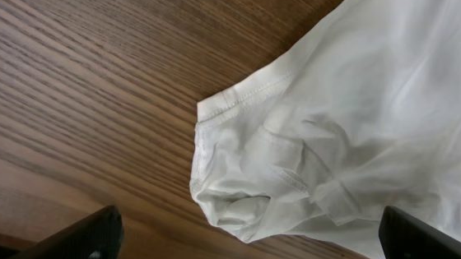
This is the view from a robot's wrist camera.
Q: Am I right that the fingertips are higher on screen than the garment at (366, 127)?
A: no
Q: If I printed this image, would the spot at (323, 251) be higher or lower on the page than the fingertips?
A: lower
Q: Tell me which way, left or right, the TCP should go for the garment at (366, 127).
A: right
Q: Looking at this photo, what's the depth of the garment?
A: 19.6 centimetres
